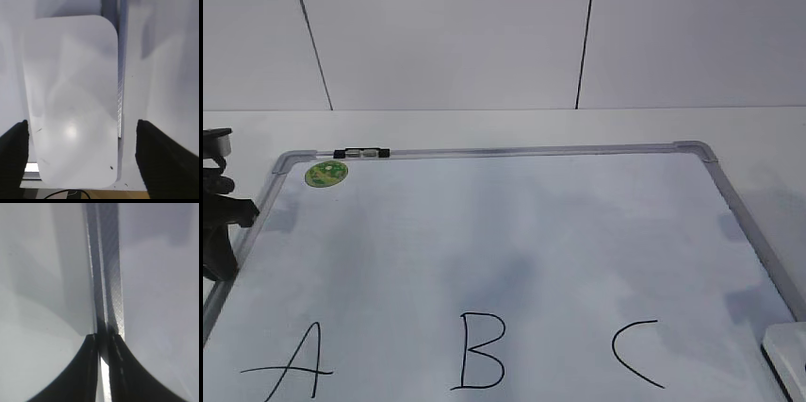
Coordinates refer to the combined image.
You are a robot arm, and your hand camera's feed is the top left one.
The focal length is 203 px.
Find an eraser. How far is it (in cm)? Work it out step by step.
Location: (71, 100)
Edge pixels: (28, 102), (116, 102)
Size in the image = 116 − 28 = 88 px
True size ≈ 5.9 cm
Distance = focal length × true size ÷ size in the image = 203 × 5.9 ÷ 88 = 13.6 cm
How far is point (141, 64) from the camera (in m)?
0.167
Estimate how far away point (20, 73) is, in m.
0.163
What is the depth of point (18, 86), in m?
0.167
